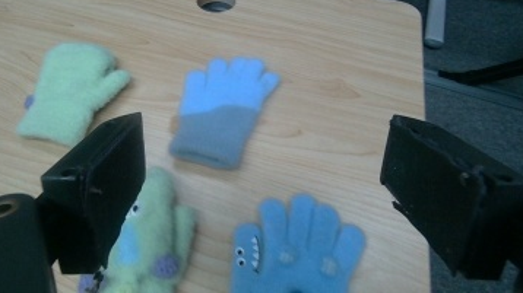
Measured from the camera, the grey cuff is 280 millimeters away.
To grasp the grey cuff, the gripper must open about 58 millimeters.
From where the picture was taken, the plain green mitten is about 281 millimeters away.
